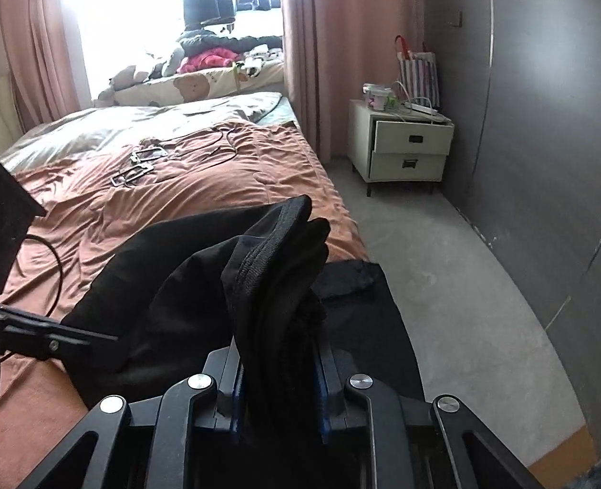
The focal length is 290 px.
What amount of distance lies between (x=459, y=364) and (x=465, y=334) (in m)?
0.099

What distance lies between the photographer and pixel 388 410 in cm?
6.4

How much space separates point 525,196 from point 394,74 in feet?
2.534

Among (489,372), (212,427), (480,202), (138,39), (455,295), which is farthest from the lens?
(138,39)

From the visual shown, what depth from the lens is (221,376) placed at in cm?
7.9

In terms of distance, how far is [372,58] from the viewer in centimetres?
107.2

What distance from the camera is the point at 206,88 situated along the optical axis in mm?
1118

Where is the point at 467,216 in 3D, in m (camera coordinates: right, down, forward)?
(0.705, -0.121, 1.105)

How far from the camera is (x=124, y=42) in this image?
1.244m

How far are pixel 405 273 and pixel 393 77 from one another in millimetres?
887

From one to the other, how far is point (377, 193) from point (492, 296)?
66.6cm

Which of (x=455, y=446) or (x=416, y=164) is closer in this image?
(x=455, y=446)

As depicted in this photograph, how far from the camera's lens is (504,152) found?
2.682 feet

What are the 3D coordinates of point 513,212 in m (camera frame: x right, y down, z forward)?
(0.747, -0.118, 0.835)

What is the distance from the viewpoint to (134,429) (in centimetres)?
5.7

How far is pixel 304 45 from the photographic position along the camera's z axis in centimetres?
96.1

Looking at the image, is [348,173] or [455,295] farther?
[348,173]

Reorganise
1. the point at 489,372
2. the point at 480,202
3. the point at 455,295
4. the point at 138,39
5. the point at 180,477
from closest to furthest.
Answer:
the point at 180,477, the point at 489,372, the point at 455,295, the point at 480,202, the point at 138,39

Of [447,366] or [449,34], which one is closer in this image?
[447,366]

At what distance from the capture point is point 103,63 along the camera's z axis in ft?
4.116

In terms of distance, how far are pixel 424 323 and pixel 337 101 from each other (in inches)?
37.52

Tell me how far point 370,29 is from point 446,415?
53.17 inches

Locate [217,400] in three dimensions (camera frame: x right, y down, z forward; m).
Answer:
(-0.022, 0.043, 0.071)
